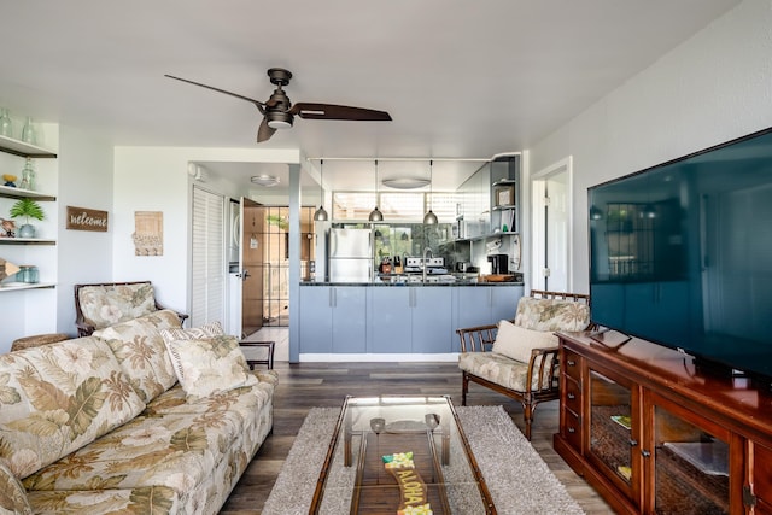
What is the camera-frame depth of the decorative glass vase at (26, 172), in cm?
341.6
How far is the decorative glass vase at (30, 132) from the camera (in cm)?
331.9
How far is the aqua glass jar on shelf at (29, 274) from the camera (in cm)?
337.5
